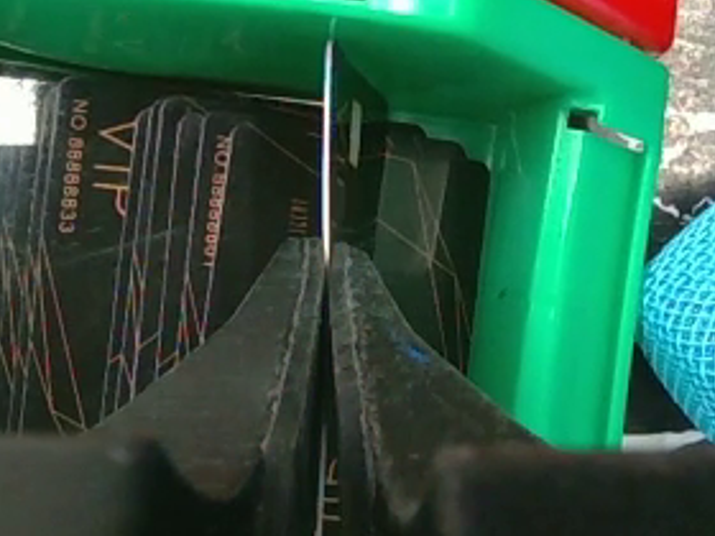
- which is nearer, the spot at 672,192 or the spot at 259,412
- The spot at 259,412.
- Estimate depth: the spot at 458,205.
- 7.9 inches.
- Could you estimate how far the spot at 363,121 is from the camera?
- 7.3 inches.
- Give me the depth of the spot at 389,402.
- 3.5 inches.
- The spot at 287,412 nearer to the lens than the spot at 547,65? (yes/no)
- Yes.
